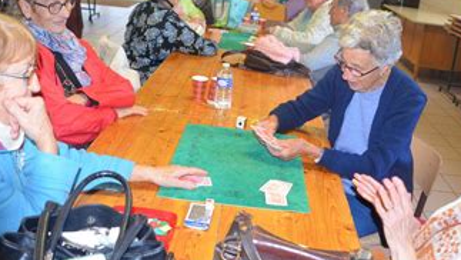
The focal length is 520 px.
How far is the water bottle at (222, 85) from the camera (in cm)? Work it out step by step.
Endpoints: (226, 62), (221, 109)
Actual size ≈ 22.9 cm
Apparent size = √((226 − 221)² + (109 − 62)²) = 47 px
Depth = focal length × actual size ÷ apparent size = 520 × 22.9 ÷ 47 = 253.4 cm
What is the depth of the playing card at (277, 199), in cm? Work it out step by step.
Endpoints: (264, 198), (287, 200)
Actual size ≈ 7.4 cm
Apparent size = √((287 − 264)² + (200 − 198)²) = 23 px
Depth = focal length × actual size ÷ apparent size = 520 × 7.4 ÷ 23 = 167.3 cm
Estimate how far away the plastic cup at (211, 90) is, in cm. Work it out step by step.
Endpoints: (212, 76), (210, 102)
Actual size ≈ 13.2 cm
Apparent size = √((212 − 210)² + (102 − 76)²) = 26 px
Depth = focal length × actual size ÷ apparent size = 520 × 13.2 ÷ 26 = 264.0 cm
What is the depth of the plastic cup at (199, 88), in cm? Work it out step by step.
Endpoints: (199, 75), (199, 101)
Actual size ≈ 13.3 cm
Apparent size = 101 − 75 = 26 px
Depth = focal length × actual size ÷ apparent size = 520 × 13.3 ÷ 26 = 266.0 cm
